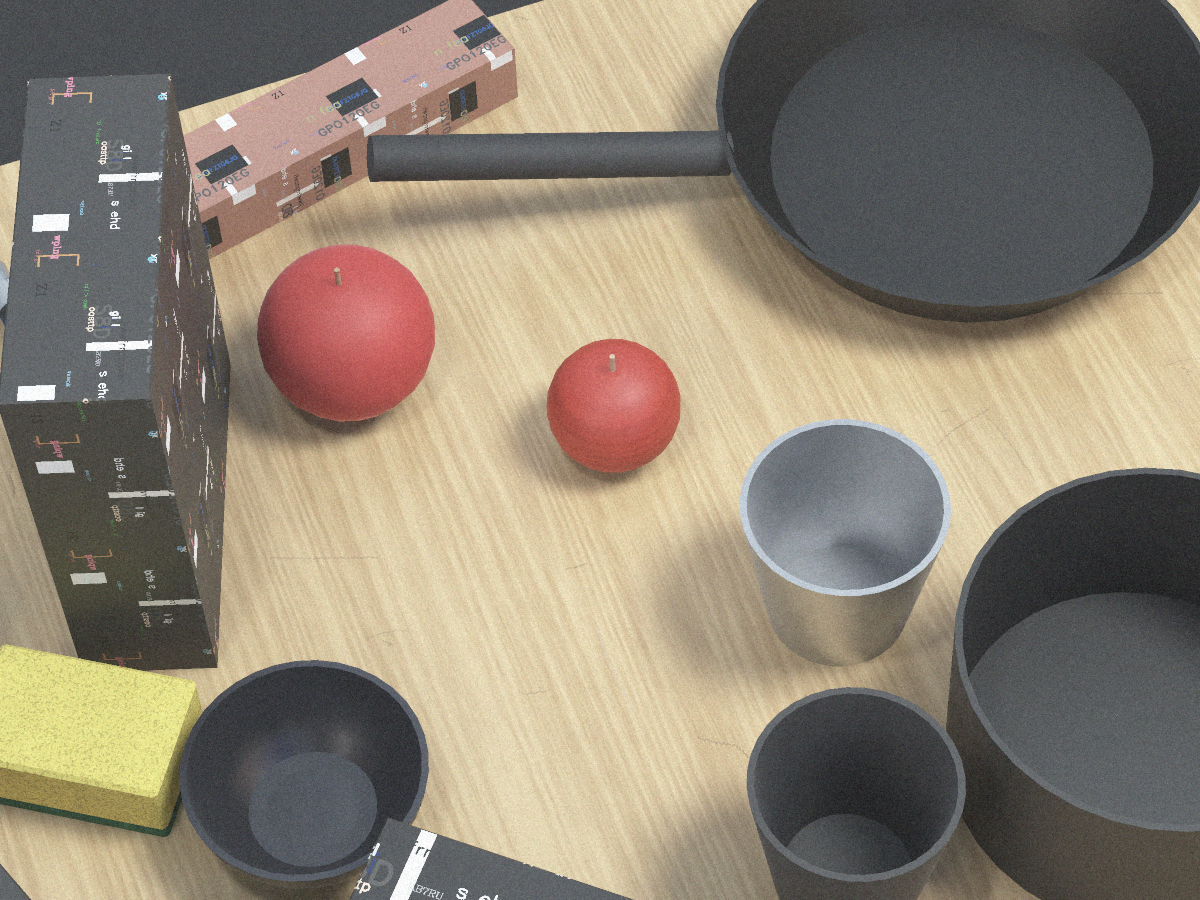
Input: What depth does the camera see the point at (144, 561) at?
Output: Looks like 1.29 m.
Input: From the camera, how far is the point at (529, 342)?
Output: Maybe 1.46 m.
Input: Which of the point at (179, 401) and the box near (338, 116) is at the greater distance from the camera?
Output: Farther: the box near (338, 116)
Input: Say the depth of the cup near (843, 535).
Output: It's roughly 1.39 m from the lens.
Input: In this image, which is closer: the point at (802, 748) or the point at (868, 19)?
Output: Looks like the point at (802, 748).
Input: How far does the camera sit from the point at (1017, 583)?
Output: The camera is 1.34 m from the point at (1017, 583).
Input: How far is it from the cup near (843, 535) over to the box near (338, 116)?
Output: Somewhere around 0.33 m.
